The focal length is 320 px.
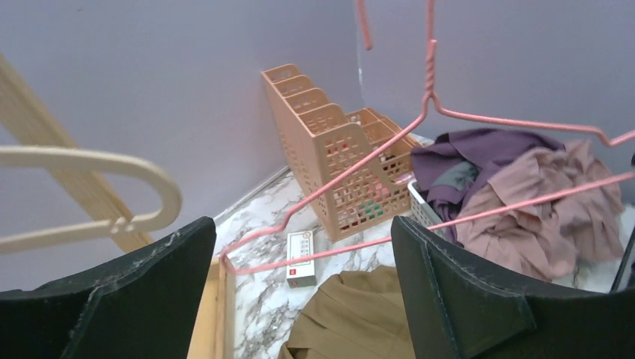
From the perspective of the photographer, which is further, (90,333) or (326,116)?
(326,116)

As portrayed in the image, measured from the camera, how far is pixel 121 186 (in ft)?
2.055

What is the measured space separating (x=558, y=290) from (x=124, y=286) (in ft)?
0.321

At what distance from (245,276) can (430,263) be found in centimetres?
62.4

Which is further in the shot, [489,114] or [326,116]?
[489,114]

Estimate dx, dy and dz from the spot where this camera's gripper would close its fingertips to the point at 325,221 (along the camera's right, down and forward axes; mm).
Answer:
(17, 64, 551)

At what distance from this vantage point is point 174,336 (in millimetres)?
105

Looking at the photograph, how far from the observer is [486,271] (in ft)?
0.274

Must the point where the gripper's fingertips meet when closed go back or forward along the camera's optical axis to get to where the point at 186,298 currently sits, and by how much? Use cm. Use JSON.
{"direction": "back", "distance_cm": 3.4}

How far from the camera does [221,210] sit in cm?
82.7

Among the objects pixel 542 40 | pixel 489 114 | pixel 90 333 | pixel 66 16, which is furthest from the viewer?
pixel 489 114

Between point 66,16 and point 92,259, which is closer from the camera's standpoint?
point 66,16

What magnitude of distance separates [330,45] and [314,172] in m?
0.452

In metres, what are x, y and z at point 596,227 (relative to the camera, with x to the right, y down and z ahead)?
(0.438, 0.071, 0.508)

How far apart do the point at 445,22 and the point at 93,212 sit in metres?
0.797

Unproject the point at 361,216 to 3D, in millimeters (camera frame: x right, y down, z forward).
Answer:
(86, 71, 690)

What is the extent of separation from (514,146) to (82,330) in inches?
28.22

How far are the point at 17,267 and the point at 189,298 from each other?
662 mm

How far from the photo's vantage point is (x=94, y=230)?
296mm

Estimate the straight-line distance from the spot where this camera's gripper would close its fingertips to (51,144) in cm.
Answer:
42.6

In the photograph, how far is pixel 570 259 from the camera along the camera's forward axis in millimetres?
495

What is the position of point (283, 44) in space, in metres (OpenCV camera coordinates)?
(-0.089, -0.331, 0.770)

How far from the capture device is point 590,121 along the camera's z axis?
65.0 cm

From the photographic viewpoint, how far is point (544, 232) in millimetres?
502

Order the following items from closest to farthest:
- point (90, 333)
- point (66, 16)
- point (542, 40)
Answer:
point (90, 333), point (66, 16), point (542, 40)

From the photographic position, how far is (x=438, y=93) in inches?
33.90

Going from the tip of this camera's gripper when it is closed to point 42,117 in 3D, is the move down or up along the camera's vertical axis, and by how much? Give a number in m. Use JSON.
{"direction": "up", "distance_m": 0.098}
